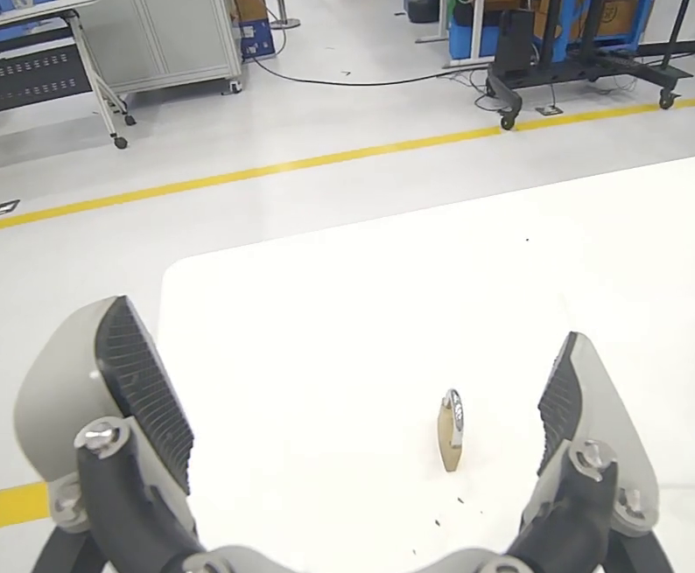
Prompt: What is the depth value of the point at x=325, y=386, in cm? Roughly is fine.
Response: ~36 cm

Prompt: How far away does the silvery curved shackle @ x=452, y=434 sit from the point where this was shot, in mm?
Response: ~277 mm

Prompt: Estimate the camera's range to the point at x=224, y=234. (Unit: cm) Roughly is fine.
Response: ~180 cm

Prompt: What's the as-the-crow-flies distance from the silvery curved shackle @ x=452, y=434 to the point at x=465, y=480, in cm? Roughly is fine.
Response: ~5 cm

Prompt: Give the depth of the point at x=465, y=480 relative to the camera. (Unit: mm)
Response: ~298 mm

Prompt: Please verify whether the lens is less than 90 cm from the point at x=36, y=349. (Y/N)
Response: N

